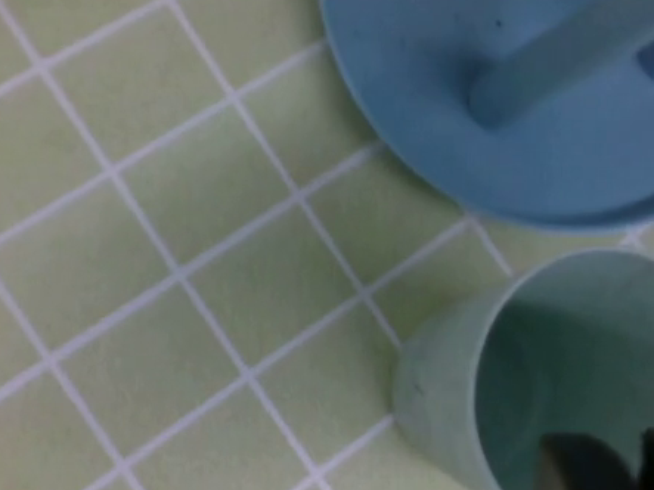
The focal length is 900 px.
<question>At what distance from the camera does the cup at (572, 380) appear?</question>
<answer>29.4cm</answer>
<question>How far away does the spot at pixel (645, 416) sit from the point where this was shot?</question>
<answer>26.6cm</answer>
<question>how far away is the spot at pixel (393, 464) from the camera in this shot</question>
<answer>28.7cm</answer>
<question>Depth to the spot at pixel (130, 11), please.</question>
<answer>29.1cm</answer>
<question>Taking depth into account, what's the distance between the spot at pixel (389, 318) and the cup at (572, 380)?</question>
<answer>6.2cm</answer>
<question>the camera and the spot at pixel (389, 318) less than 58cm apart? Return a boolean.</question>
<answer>true</answer>
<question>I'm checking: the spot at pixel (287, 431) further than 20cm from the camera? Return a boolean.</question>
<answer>true</answer>
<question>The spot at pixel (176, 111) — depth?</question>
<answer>28.8cm</answer>
